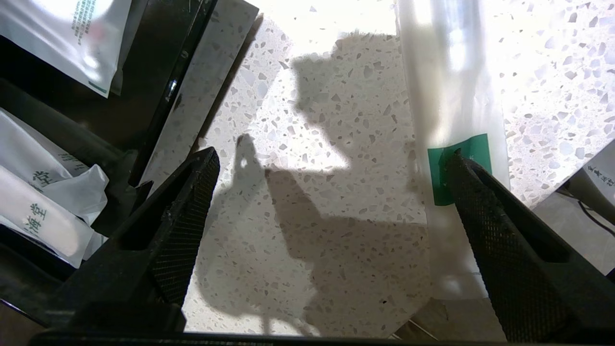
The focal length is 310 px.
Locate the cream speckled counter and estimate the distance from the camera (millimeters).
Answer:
(312, 240), 178 millimeters

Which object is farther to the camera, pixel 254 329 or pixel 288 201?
pixel 254 329

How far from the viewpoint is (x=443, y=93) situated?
13.1 cm

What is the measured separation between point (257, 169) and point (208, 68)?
0.186ft

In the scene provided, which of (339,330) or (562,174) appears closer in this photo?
(562,174)

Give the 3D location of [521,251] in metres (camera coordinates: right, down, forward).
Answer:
(0.051, 0.018, 0.075)

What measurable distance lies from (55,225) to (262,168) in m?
0.118

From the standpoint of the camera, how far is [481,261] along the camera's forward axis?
0.313 feet

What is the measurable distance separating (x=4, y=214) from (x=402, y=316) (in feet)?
0.779

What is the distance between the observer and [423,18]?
0.127 meters

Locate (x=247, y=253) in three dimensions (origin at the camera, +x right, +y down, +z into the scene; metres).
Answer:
(-0.038, 0.046, 0.190)

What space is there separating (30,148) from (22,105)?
4.5 centimetres

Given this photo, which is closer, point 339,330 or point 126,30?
point 126,30

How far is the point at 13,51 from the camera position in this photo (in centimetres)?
16.8

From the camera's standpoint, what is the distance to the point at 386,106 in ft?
0.481

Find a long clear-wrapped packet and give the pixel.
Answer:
(447, 86)

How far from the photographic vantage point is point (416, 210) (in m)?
0.160

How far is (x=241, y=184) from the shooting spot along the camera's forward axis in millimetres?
176

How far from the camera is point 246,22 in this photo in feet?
0.478
